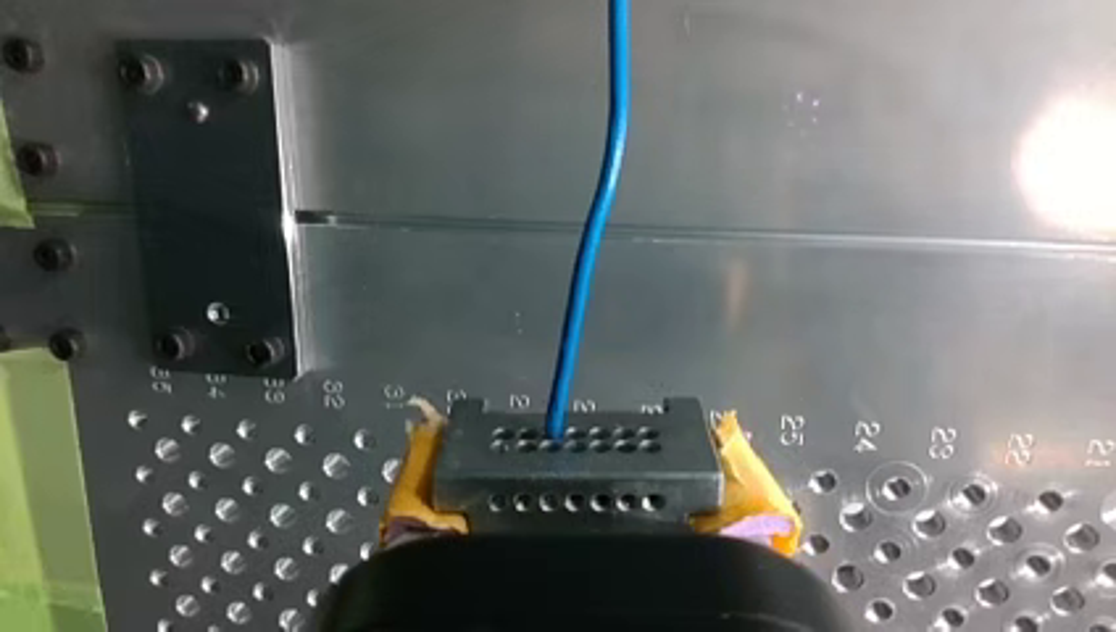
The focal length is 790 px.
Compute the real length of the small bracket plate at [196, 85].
Looks like 0.097m.
